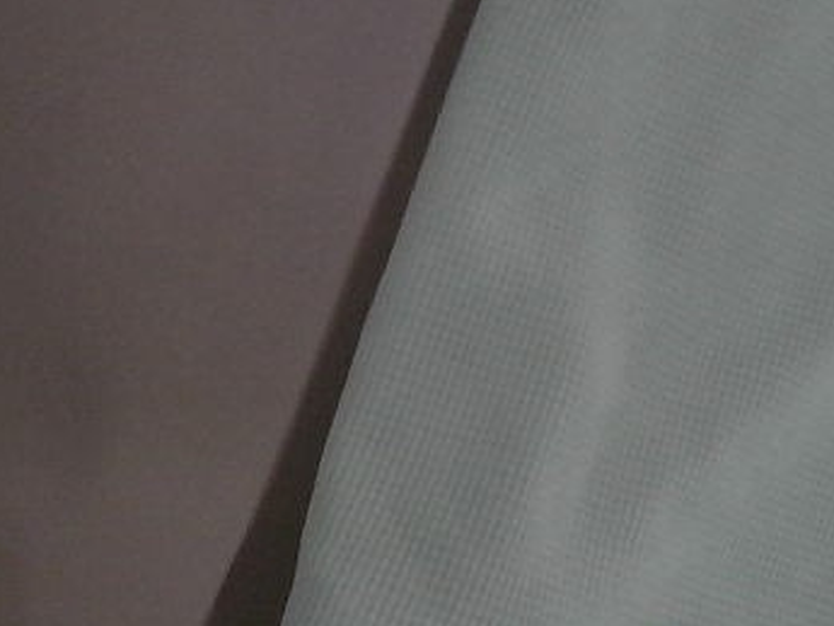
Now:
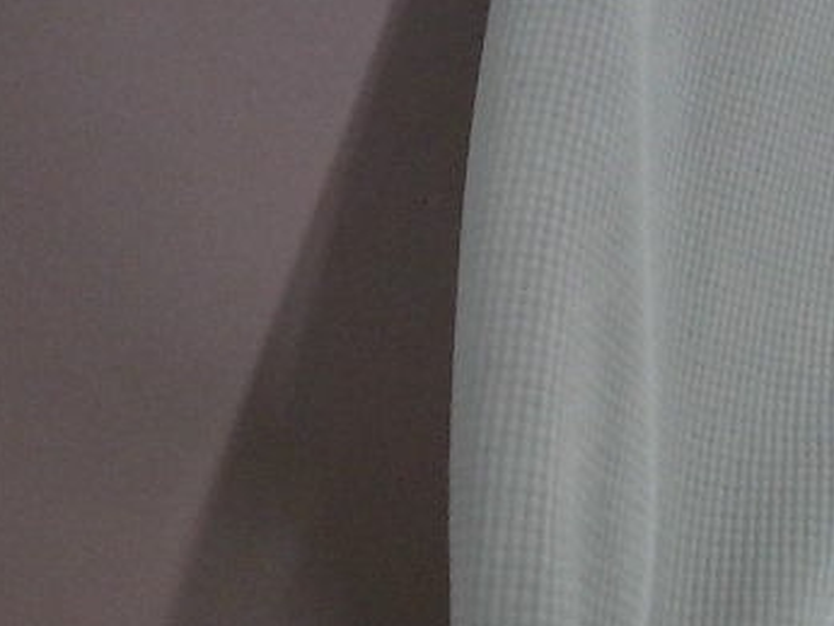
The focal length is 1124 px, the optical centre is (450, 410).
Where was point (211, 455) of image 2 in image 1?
[275, 417]
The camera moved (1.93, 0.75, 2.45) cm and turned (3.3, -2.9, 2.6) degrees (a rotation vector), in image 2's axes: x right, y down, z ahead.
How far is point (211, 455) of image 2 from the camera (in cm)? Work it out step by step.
Match in image 1: (275, 417)
Lens distortion: small
Without the rotation = (275, 417) rotated by (-3.3, 2.9, -2.6) degrees = (334, 488)
Shift in x = 334 − 211 = 123 px
Pixels from centre = 334 − 450 = -116 px
Depth = (focal length × move right − pixels from centre × move ahead) ÷ shift = (1124 × 1.93 − (-116) × 2.45) ÷ 123 = (2169.32 − (-284.2)) ÷ 123 = 2453.52 ÷ 123 = 19.9 cm
